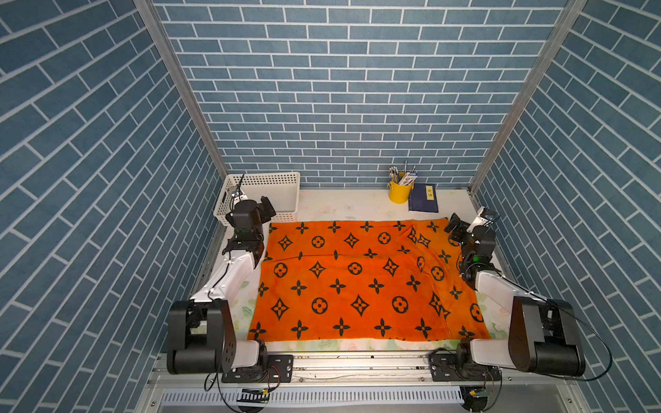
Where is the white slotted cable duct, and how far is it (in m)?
(174, 397), 0.710 m
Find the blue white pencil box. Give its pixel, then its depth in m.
(411, 177), 1.042 m
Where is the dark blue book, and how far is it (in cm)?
(422, 196), 119.7 cm
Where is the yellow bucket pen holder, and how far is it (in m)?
(400, 193), 1.153 m
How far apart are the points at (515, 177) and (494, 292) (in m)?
0.605
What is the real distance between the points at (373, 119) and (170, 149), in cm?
71.7
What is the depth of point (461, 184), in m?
1.269
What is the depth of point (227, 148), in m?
1.098
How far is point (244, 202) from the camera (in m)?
0.676
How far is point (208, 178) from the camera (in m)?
1.061
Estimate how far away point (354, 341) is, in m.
0.802
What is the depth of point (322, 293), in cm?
89.3
